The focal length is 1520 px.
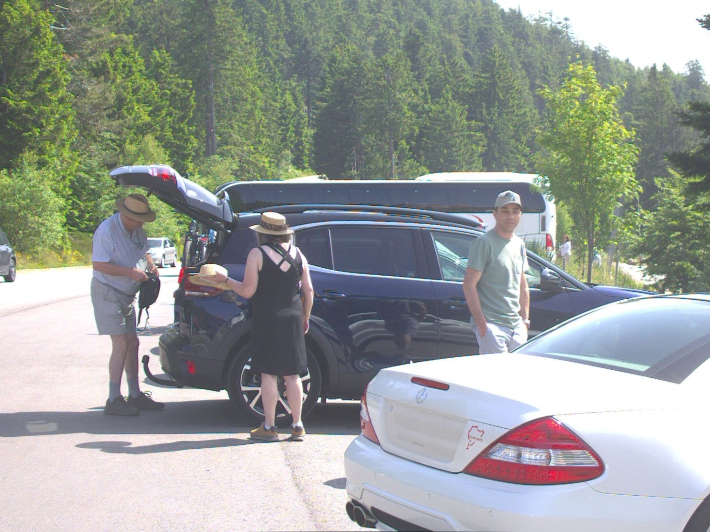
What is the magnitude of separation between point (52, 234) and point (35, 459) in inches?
2626

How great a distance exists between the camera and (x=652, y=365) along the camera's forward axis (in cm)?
630

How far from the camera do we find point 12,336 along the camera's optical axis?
1978cm

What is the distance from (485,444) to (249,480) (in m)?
3.67

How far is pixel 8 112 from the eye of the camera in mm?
80057

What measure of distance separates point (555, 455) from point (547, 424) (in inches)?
4.7

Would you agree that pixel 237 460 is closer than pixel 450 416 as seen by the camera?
No

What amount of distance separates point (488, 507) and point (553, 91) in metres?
22.1

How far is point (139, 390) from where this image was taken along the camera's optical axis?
12.1 meters

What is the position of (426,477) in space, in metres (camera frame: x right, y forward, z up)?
(0.28, 5.88, -0.81)

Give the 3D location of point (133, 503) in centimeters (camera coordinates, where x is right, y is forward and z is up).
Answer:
(-122, 839, -130)

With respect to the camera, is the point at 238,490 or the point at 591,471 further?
the point at 238,490

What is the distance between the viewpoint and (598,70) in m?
27.0

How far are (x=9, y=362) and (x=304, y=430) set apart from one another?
20.9 ft

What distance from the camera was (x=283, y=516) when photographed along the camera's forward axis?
8.04 meters

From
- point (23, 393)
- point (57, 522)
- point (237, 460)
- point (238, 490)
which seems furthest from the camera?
point (23, 393)

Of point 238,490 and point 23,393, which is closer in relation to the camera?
point 238,490

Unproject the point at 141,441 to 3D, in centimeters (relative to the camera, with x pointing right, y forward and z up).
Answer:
(-149, 1062, -122)

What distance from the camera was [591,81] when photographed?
27218 mm

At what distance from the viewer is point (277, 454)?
10.1 meters

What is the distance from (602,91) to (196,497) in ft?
64.0

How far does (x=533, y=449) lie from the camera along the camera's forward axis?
5339 millimetres

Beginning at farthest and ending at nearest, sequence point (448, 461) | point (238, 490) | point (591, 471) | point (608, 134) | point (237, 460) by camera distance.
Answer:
point (608, 134) → point (237, 460) → point (238, 490) → point (448, 461) → point (591, 471)
